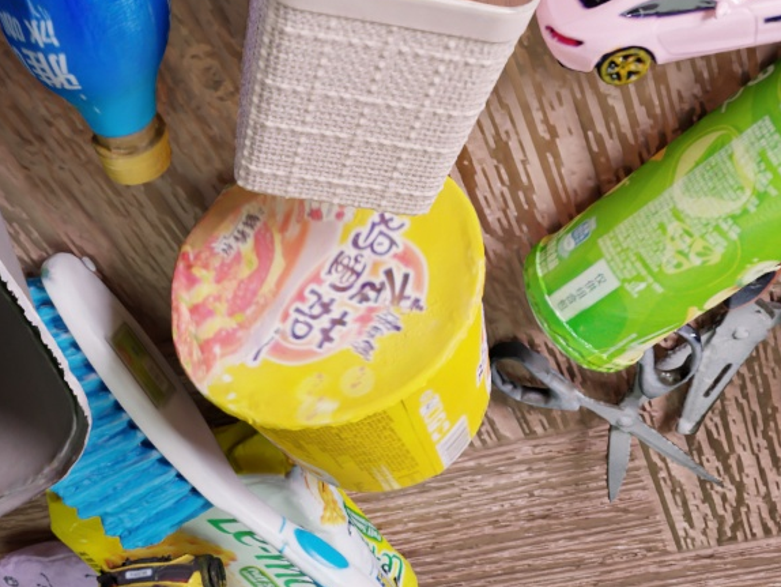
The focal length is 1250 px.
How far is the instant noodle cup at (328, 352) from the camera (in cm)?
56.3
